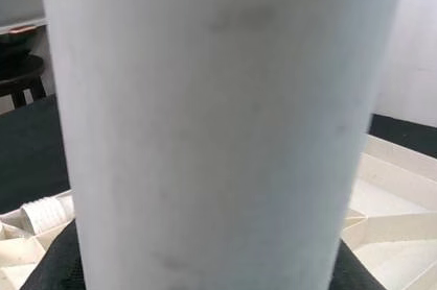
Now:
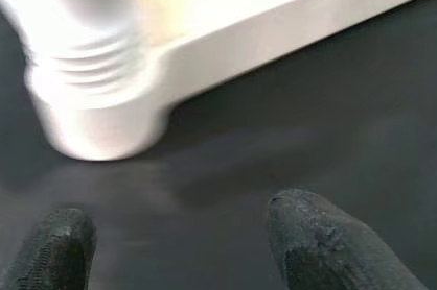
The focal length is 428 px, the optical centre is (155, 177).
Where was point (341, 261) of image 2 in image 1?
on the gripper
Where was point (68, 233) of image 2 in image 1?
on the gripper
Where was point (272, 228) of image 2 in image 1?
on the gripper
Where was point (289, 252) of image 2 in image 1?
on the gripper
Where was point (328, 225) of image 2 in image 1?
on the gripper
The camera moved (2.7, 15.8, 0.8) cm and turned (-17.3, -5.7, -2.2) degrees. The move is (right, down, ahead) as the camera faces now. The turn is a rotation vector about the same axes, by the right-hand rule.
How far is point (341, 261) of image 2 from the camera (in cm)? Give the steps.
Same point in image 1: it moves with the camera, so can't triangulate
Estimated depth ~ 6.9 cm
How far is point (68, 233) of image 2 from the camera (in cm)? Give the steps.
Same point in image 1: it moves with the camera, so can't triangulate
Estimated depth ~ 8.4 cm
